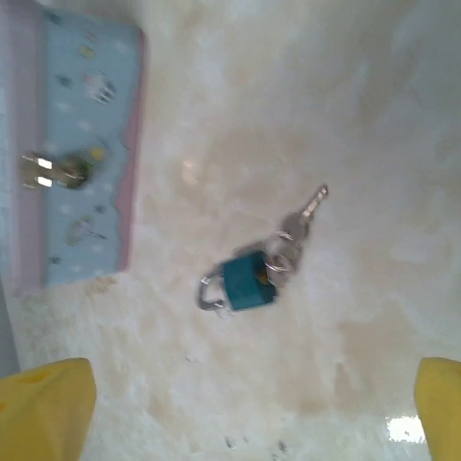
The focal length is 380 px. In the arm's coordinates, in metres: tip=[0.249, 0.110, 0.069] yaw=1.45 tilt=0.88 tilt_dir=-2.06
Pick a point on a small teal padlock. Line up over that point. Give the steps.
Small teal padlock: pixel (249, 288)
Where the gripper would land: (383, 314)
Error right in the picture ≈ -0.056 m
Error up in the picture ≈ -0.001 m
Picture right, in the arm's axes = (cos(yaw), sin(yaw)) = (cos(1.45), sin(1.45)) = (0.121, 0.993)
Picture up, in the arm's axes = (-sin(yaw), cos(yaw)) = (-0.993, 0.121)
Move = error right × picture right + error up × picture up = -0.056 × (0.121, 0.993) + (-0.001) × (-0.993, 0.121) = (-0.006, -0.056) m
New position = tip + move = (0.249, 0.110) + (-0.006, -0.056) = (0.243, 0.054) m
Distance to move = √((-0.006)² + (-0.056)²) = 0.056 m
Lined up before moving (within 0.02 m)? 0.056 ≥ 0.02, so no
